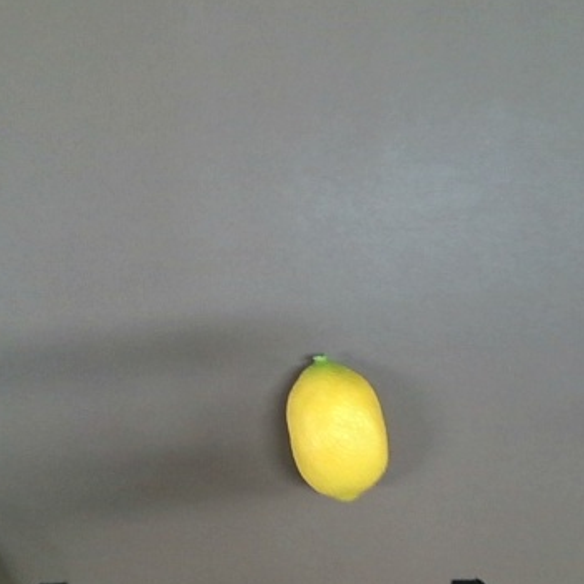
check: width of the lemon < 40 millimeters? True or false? false
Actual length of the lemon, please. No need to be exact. 88 millimeters
